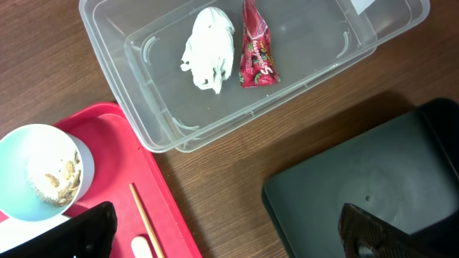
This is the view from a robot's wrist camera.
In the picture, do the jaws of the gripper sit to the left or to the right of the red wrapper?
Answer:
left
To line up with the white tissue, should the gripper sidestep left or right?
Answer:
left
